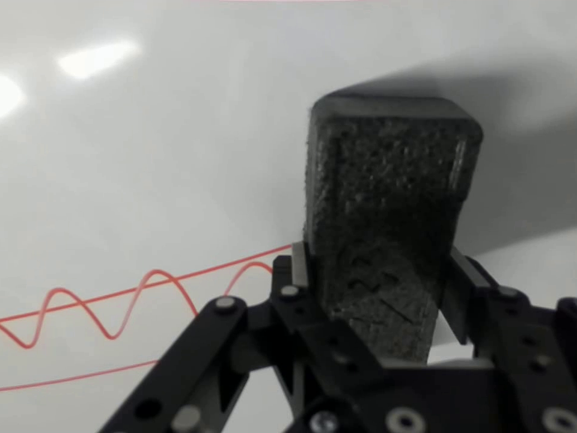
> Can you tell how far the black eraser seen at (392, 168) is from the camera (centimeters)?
That's 12.8 centimeters.
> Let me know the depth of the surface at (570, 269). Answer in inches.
Close to 7.6 inches.
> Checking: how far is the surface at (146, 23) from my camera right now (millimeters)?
Somewhere near 139 millimeters.
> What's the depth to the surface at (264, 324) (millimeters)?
Looks like 119 millimeters.
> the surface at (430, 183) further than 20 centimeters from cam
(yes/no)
No.
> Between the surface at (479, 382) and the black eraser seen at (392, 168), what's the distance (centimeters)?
Estimated: 6.4 centimeters.
